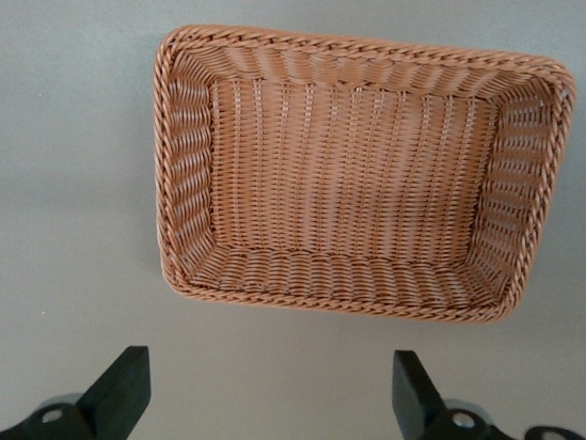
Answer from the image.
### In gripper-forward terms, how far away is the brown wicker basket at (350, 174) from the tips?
~26.2cm

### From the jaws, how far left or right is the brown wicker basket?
6.3cm right

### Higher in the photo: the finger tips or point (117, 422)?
the finger tips

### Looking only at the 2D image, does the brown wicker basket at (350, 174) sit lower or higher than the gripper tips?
higher

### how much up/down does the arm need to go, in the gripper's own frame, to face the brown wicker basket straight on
8.1cm up

